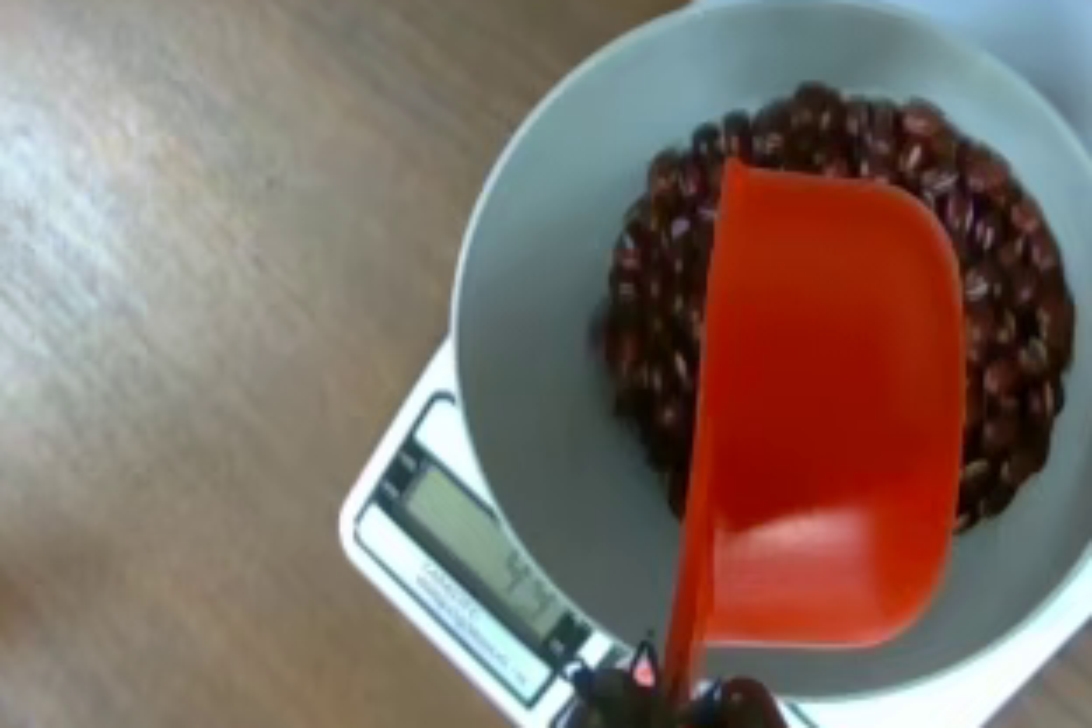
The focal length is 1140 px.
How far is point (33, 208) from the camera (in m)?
0.35
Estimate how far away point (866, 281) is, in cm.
13.7
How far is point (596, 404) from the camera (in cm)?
23.9
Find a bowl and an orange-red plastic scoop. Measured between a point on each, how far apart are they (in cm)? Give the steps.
Bowl: pixel (719, 57), depth ≈ 20.5 cm
Orange-red plastic scoop: pixel (827, 442), depth ≈ 13.2 cm
Gap in the image plane ≈ 6.2 cm
Depth gap = 20.5 − 13.2 = 7.3 cm
Distance = √(gap in the image plane² + depth gap²) = √(6.2² + 7.3²) = 9.6 cm
